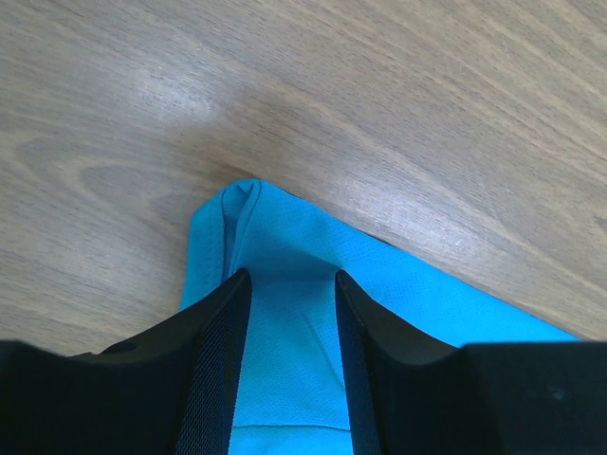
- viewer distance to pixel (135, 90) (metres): 0.130
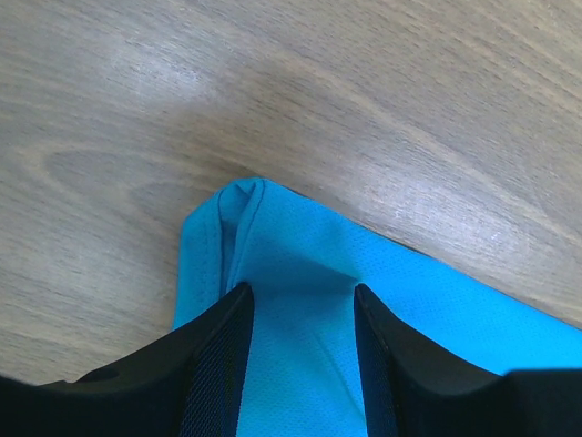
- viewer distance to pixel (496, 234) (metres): 0.162
